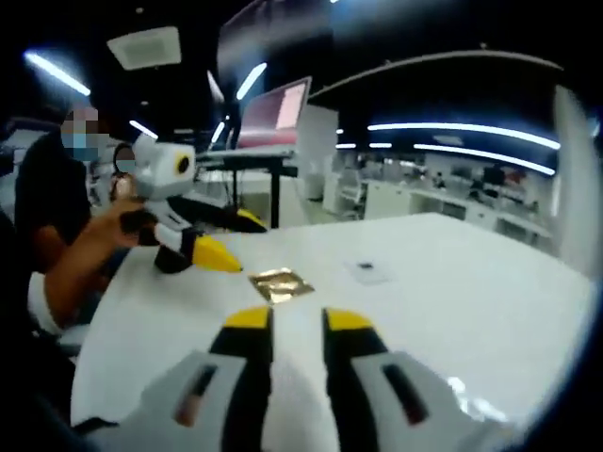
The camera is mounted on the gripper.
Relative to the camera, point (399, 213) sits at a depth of 231 centimeters.
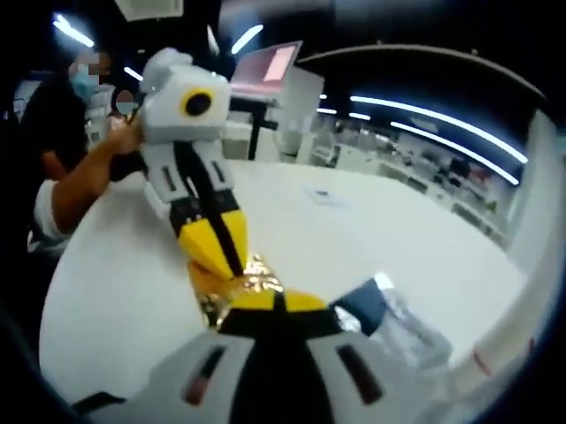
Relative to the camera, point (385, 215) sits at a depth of 32 centimeters.
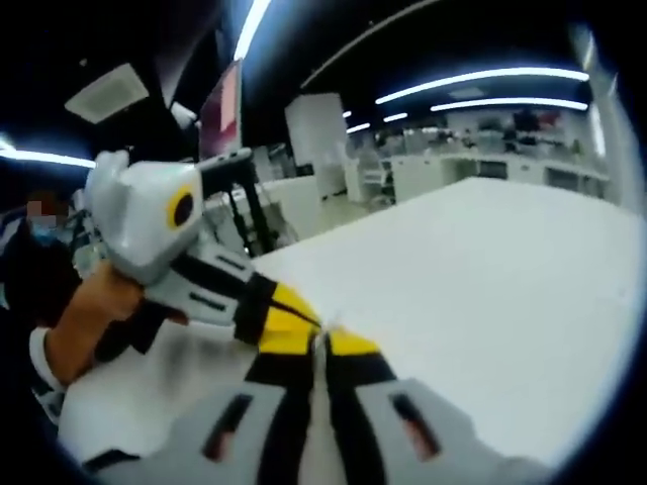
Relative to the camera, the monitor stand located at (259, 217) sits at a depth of 60 centimeters.
